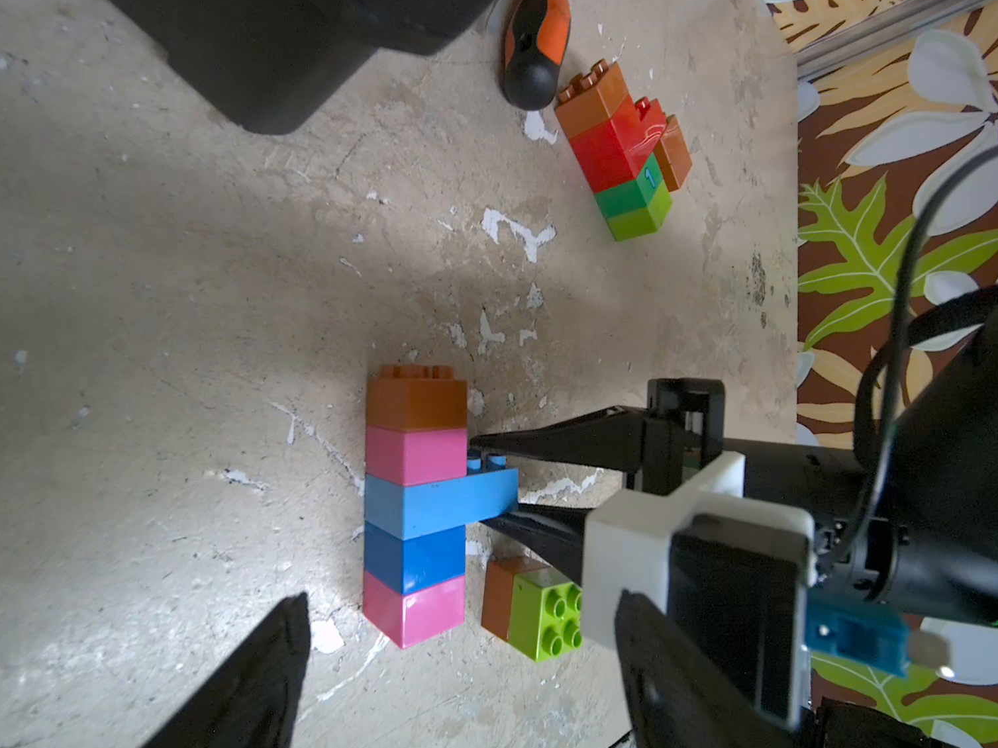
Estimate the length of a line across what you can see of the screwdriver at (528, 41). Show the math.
True size ≈ 3.5 cm
Edges: (503, 36), (566, 49)
Size in pixels = √((566 − 503)² + (49 − 36)²) = 64 px
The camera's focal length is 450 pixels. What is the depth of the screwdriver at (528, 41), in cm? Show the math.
Distance = focal length × true size ÷ size in pixels = 450 × 3.5 ÷ 64 = 24.6 cm
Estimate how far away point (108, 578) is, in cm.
13.7
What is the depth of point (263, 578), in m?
0.17
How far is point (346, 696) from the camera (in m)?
0.19
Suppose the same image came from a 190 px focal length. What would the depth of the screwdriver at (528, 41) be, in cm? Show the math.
Distance = focal length × true size ÷ size in pixels = 190 × 3.5 ÷ 64 = 10.4 cm
